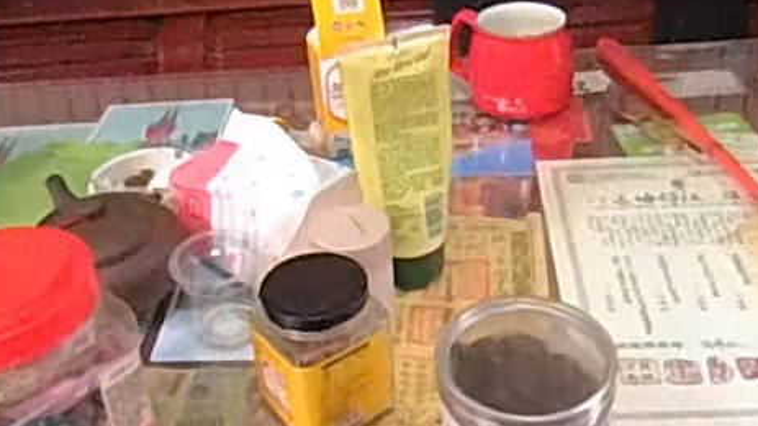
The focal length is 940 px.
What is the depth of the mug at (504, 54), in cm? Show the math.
Endpoints: (450, 61), (573, 61)
Real size ≈ 11.1 cm
Size in the image = 573 - 450 = 123 px
Distance from the camera = focal length * real size / size in the image = 940 * 11.1 / 123 = 84.8 cm
